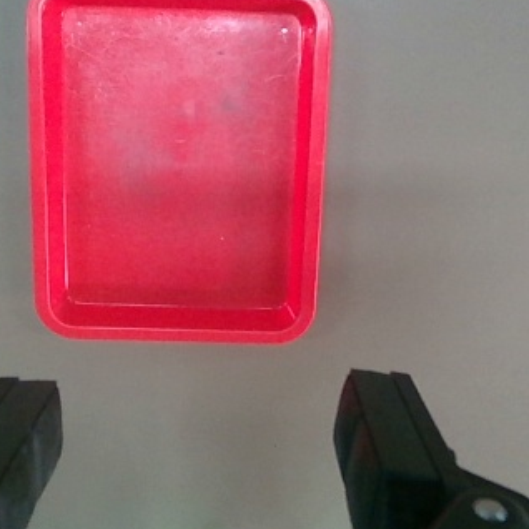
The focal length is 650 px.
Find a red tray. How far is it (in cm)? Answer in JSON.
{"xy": [180, 90], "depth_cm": 59.5}
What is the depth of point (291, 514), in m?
0.686
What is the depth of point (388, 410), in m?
0.225
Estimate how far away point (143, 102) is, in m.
0.597
